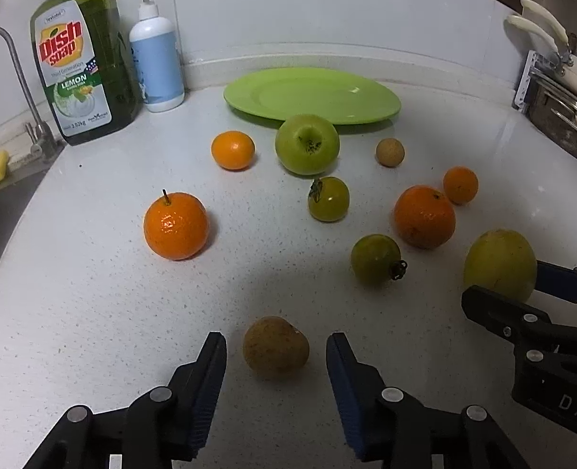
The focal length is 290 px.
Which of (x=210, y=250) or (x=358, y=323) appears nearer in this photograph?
(x=358, y=323)

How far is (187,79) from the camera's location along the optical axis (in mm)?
395

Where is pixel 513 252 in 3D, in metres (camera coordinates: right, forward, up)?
(0.123, 0.125, -0.006)

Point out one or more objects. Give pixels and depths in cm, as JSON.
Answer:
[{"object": "green apple", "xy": [307, 144], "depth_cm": 20.8}, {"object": "large yellow-green fruit", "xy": [500, 263], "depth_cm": 12.8}, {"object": "empty green plate", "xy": [311, 95], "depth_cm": 36.1}, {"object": "small brown fruit", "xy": [275, 346], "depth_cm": 11.3}, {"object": "green dish-soap bottle", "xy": [82, 62], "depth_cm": 23.3}, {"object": "white pump bottle", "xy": [156, 64], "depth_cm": 29.9}]

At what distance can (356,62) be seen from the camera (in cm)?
42.8

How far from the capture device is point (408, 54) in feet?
1.426

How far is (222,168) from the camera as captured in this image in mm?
243

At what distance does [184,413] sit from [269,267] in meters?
0.112

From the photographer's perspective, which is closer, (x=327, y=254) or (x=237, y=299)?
(x=237, y=299)

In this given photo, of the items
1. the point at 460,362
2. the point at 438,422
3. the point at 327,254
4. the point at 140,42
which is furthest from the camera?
the point at 140,42

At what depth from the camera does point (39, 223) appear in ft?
0.666

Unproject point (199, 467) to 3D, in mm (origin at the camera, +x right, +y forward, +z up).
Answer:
(-38, 93, -101)

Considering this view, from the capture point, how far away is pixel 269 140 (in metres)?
0.279

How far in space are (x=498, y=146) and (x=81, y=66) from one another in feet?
1.799

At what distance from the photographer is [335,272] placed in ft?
0.557

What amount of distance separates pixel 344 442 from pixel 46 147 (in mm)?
482

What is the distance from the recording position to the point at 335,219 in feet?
0.631

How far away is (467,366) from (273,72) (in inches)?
17.20
